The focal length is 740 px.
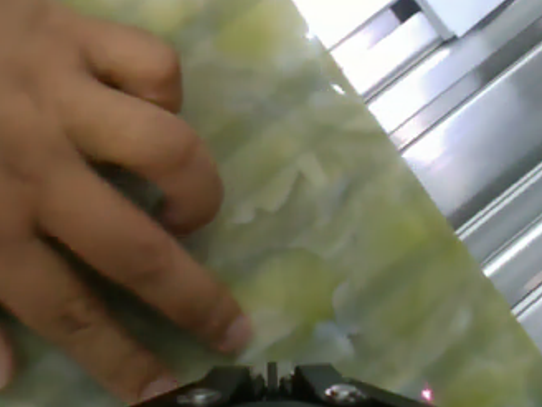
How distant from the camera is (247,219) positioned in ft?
0.895

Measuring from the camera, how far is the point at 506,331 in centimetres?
29.1

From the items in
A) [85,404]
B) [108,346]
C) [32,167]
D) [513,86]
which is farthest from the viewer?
[513,86]

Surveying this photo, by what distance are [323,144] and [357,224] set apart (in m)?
0.033

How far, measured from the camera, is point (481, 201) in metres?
0.289

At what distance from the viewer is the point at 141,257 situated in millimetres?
222

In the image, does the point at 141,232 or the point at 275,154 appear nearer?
the point at 141,232

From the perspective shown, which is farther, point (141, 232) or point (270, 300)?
point (270, 300)

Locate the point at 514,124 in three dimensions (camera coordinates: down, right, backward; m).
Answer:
(-0.031, 0.096, -0.290)

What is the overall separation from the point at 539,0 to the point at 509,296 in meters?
0.117

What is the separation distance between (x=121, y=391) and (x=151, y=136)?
8.9 cm

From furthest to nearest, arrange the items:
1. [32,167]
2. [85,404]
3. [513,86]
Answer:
[513,86] → [85,404] → [32,167]

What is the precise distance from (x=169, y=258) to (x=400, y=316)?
0.101m

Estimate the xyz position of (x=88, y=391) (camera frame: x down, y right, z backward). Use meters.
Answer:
(0.065, -0.064, -0.266)

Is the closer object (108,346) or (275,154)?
(108,346)

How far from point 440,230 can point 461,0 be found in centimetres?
8.8

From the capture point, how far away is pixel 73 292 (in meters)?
0.232

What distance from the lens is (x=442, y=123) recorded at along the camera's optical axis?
285mm

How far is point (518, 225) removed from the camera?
29.2cm

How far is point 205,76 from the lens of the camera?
26.8cm

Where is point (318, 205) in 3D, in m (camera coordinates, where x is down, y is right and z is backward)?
(0.001, 0.018, -0.277)

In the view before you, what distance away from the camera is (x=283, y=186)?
0.901 ft

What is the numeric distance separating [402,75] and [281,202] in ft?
0.221
